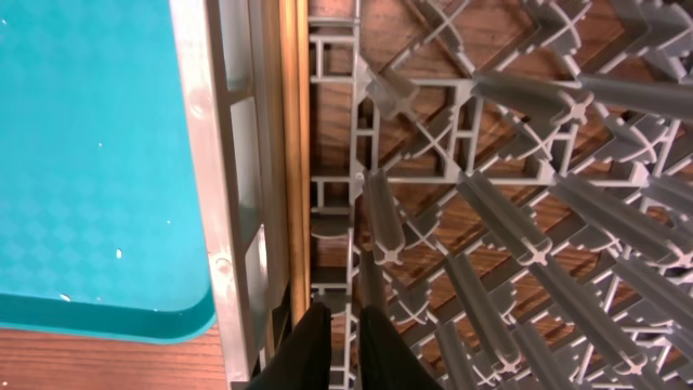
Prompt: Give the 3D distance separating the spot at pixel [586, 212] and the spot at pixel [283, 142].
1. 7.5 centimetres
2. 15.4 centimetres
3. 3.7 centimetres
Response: 2

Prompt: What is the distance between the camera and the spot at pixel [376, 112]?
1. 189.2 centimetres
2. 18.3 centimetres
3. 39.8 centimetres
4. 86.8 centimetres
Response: 2

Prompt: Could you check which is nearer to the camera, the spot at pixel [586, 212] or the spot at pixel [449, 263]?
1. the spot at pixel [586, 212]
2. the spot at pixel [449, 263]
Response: 1

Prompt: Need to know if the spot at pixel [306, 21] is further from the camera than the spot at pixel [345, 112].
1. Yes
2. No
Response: 2

